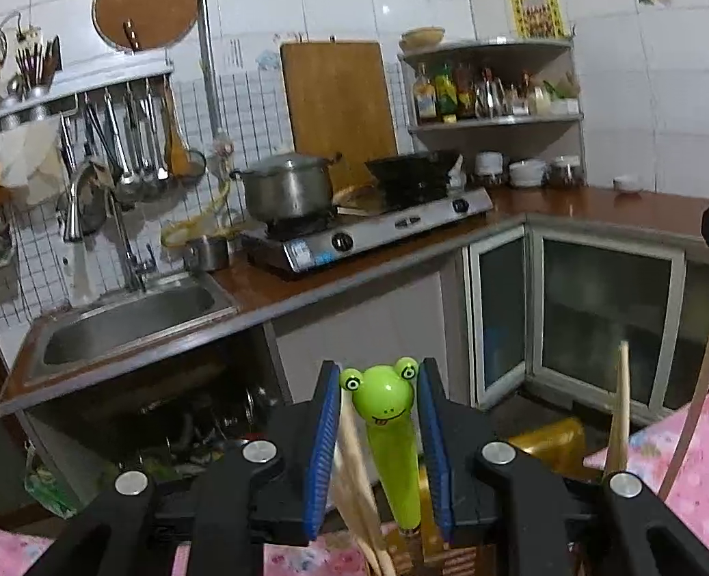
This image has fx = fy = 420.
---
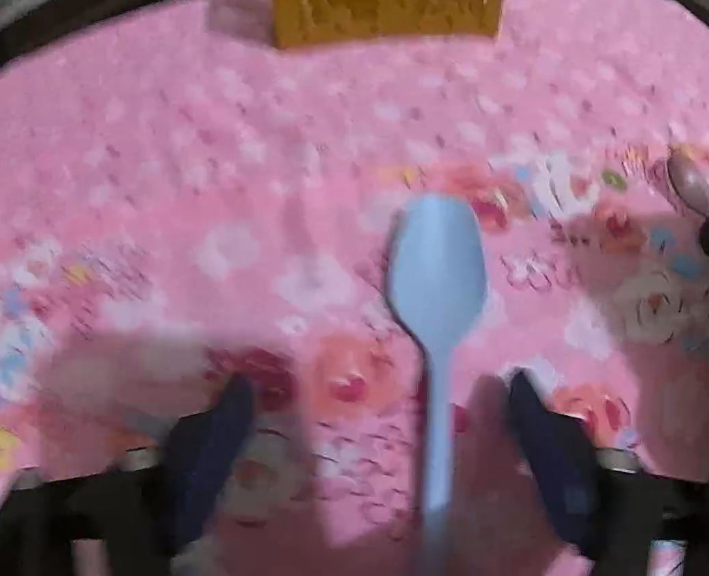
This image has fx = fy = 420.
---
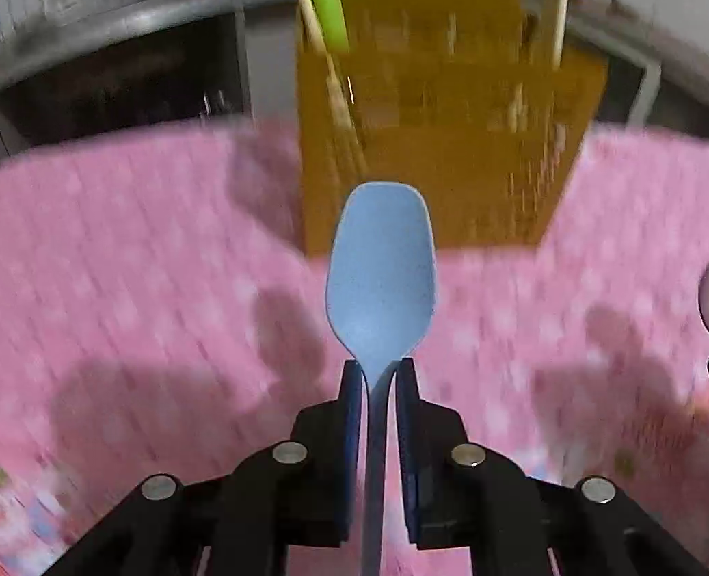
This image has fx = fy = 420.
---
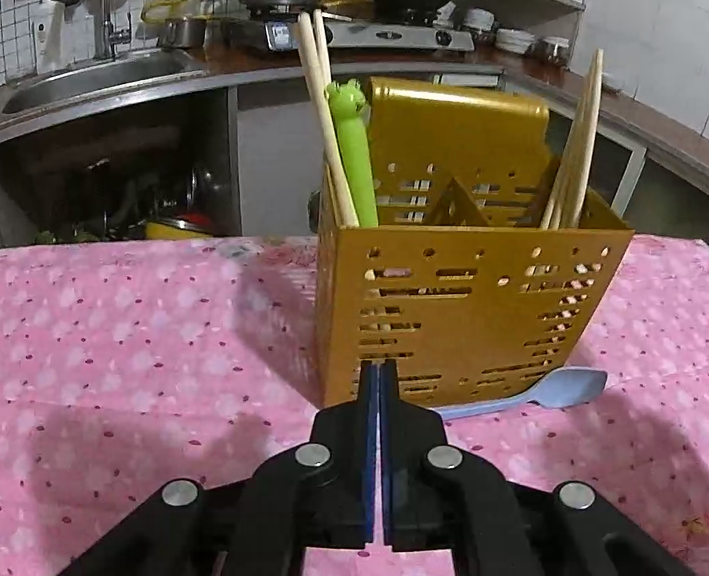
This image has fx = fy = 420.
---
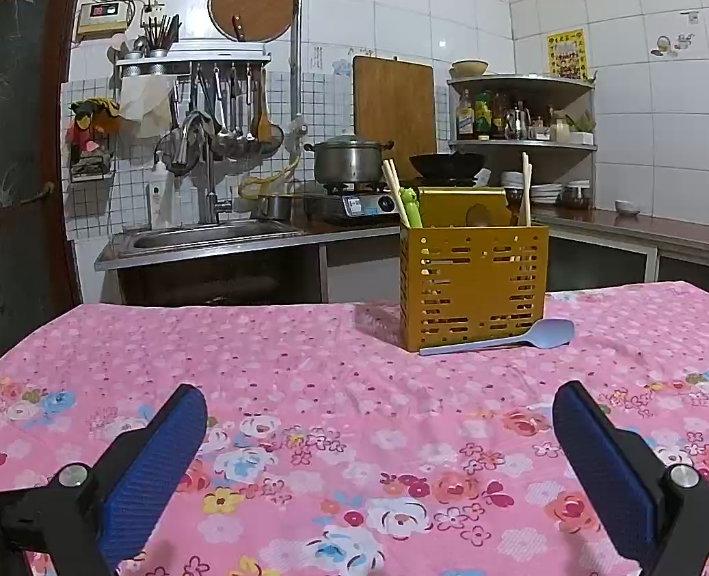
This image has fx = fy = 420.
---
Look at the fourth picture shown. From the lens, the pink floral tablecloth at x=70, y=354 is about 24 cm away.
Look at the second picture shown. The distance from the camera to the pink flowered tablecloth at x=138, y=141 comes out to 19 cm.
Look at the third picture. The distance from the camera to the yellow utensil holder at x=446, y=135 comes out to 19 cm.
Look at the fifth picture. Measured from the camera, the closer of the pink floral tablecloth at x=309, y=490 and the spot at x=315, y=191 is the pink floral tablecloth at x=309, y=490.
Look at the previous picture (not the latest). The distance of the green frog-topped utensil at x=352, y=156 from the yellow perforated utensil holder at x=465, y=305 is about 9 cm.
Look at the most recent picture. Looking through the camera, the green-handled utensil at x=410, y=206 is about 46 cm away.
